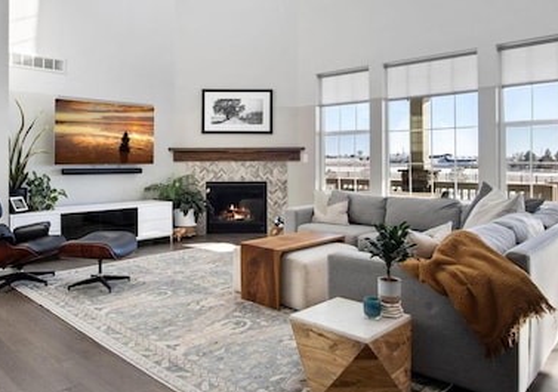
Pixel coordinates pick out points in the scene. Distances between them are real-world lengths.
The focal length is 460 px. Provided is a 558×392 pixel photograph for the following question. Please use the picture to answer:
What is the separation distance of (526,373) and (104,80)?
6.07m

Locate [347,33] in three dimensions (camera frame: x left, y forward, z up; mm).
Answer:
(-984, 6873, 2416)

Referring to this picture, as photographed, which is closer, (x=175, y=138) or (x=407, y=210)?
(x=407, y=210)

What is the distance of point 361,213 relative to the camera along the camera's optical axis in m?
5.76

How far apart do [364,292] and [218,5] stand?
618 cm

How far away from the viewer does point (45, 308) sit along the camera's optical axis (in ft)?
11.5

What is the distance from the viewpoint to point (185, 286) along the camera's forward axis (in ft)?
13.8

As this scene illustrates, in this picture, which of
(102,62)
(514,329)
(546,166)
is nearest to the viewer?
(514,329)

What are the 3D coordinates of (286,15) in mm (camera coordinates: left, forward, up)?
(-98, 7481, 2950)

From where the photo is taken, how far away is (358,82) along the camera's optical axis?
6.85 m

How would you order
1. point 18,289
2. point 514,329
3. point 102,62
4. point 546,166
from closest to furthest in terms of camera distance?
point 514,329, point 18,289, point 546,166, point 102,62

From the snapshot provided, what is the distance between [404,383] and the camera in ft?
7.23

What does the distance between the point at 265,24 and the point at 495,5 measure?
3.38m

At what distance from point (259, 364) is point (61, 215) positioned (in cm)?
384

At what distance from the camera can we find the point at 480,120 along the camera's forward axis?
571cm

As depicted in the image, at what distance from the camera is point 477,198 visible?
4950mm

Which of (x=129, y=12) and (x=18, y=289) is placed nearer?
(x=18, y=289)

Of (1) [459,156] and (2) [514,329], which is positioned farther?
(1) [459,156]

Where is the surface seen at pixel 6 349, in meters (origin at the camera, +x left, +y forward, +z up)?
(1.69, 2.72, -0.95)

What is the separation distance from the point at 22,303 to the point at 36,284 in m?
0.56

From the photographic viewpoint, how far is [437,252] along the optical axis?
93.8 inches

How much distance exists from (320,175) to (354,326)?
17.5 feet

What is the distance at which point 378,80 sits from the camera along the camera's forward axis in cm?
657
